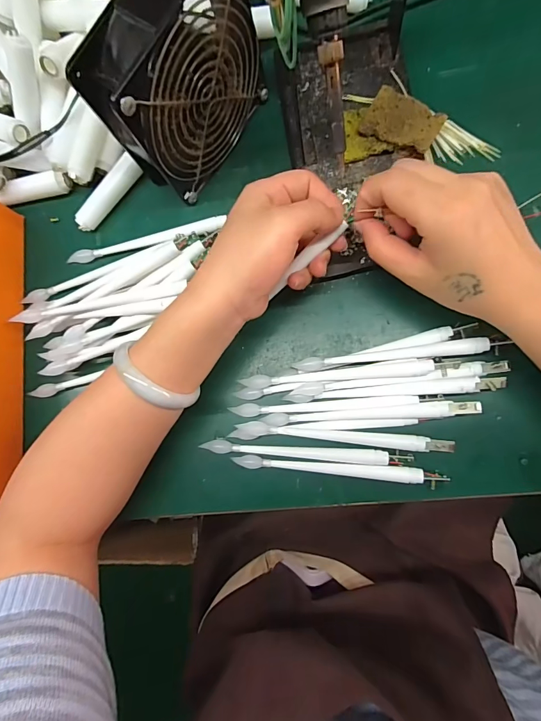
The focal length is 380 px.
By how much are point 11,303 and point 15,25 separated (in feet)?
0.738

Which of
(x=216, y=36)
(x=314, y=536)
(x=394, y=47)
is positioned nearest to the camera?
(x=216, y=36)

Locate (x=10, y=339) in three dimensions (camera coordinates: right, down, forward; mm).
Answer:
(-217, -18, 326)

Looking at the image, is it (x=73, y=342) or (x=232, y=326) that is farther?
(x=73, y=342)

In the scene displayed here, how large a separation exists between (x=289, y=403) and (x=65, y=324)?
204 mm

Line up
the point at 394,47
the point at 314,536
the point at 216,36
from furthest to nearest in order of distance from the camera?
1. the point at 314,536
2. the point at 394,47
3. the point at 216,36

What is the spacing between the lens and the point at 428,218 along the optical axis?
0.689 feet

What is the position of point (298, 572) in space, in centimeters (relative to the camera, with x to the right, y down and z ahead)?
(2.8, 21.0, 37.4)

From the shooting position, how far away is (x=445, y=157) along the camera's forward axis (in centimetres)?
30.8

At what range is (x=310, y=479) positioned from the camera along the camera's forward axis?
0.299m

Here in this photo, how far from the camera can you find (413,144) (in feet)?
0.932

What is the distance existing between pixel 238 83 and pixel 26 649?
388mm

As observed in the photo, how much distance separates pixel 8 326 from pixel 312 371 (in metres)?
0.255

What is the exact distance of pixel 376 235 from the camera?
0.250 meters

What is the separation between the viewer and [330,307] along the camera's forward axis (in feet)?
1.011

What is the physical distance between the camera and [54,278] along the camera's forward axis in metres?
0.351

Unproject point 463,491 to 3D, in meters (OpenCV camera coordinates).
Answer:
(0.145, 0.098, 0.280)

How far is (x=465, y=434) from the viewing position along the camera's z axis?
28.4 centimetres

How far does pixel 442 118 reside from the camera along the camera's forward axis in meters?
0.289

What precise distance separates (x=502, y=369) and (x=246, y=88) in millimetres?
293

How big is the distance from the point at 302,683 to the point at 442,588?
0.158 meters

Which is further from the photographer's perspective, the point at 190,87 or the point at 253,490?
the point at 253,490
